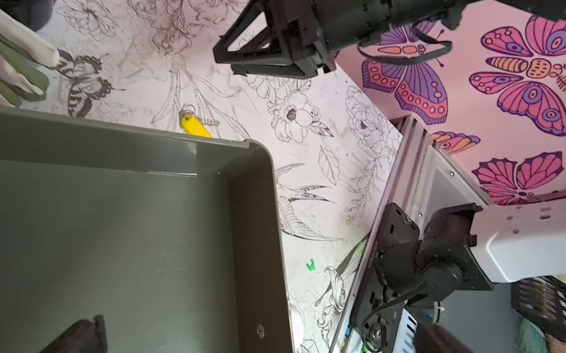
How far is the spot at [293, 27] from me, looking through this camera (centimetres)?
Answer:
26.1 centimetres.
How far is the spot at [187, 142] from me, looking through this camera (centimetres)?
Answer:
18.0 centimetres.
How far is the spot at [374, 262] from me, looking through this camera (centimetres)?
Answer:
48.6 centimetres.
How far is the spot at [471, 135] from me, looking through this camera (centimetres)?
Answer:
65.9 centimetres.
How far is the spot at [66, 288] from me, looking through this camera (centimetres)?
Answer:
16.4 centimetres.
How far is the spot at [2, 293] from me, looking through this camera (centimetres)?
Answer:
14.8 centimetres.
